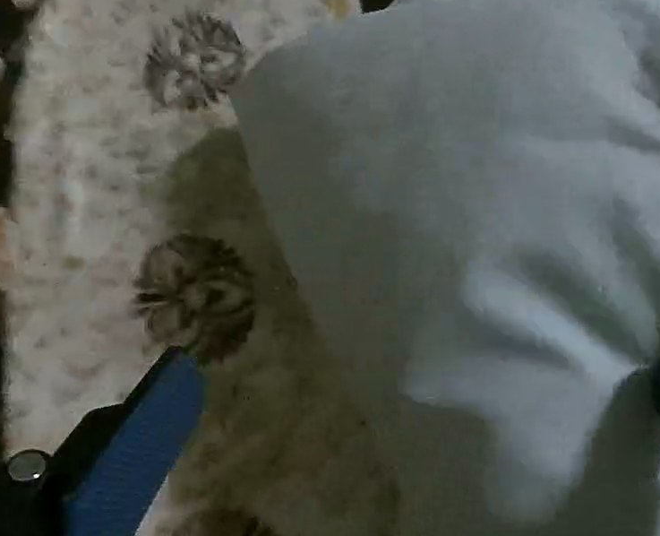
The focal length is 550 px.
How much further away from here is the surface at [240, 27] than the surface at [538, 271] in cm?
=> 11.6
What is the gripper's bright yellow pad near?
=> The gripper's pad is blue, not yellow, and it is near a dark flower-like motif.
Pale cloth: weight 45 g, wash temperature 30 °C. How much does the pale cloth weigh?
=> The pale cloth weighs 45 g.
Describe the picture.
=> A creased, pale grey cloth-like item lies over a mottled cream surface with dark flower-like motifs, with a blue and black gripper finger at the lower left.
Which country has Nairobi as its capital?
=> Kenya
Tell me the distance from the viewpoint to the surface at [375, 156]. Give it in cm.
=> 12.9
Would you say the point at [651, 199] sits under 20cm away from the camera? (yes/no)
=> yes
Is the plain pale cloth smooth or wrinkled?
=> Wrinkled
